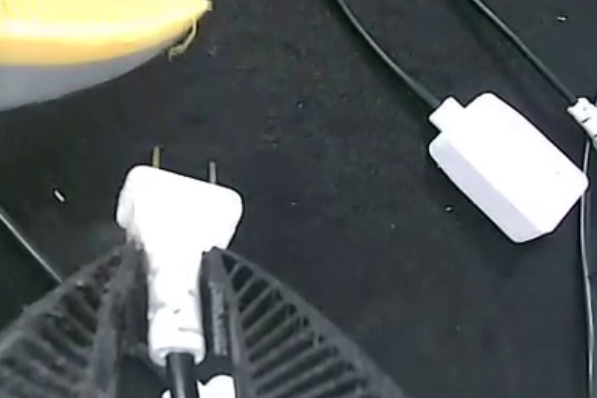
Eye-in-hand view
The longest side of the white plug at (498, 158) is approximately 56 millimetres.
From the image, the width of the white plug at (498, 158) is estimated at 32 millimetres.
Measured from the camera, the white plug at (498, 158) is 236 millimetres away.
